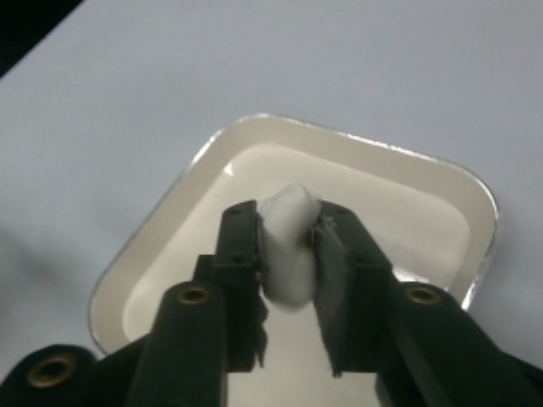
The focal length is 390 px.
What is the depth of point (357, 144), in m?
0.192
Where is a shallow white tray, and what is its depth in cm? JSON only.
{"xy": [422, 203], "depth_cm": 18.1}
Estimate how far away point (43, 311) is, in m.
0.224
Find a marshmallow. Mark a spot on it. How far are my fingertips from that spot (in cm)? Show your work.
Where the fingertips would meet: at (277, 237), depth ≈ 11.2 cm
Marshmallow: at (291, 210), depth ≈ 10.1 cm
Ahead = object depth - fingertip depth = 10.1 - 11.2 = -1.1 cm
Right of the fingertips ≈ 0.3 cm
Down from the fingertips ≈ -0.8 cm
Total distance = sqrt(ahead^2 + right^2 + down^2) = sqrt((-1.1)^2 + 0.3^2 + (-0.8)^2) = 1.4 cm
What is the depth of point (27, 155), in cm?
31.3
